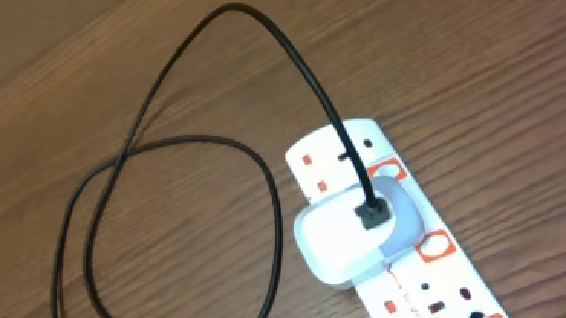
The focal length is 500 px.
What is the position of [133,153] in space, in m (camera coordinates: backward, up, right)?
(-0.425, 0.005, -0.132)

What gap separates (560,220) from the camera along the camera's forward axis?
0.319 meters

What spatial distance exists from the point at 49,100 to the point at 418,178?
36.0 centimetres

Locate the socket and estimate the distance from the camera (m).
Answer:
[441,294], 0.296 m

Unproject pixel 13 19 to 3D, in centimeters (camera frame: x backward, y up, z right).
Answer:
(-46.5, 14.1, -26.9)

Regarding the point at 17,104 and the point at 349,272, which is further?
the point at 17,104

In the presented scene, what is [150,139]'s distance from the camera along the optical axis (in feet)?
1.399

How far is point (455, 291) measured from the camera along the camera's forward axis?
295 mm

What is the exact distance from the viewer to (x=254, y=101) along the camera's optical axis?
410 mm

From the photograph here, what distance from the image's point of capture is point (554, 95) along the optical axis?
0.348 metres

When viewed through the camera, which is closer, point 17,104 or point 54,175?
point 54,175

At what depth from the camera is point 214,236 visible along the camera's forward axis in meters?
0.375

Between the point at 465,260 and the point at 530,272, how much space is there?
0.041 m

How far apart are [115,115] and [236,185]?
14.8 cm

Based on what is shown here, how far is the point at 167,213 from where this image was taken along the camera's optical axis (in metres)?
0.394

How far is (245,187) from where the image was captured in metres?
0.384

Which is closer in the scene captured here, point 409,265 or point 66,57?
point 409,265

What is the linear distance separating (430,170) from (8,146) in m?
0.399
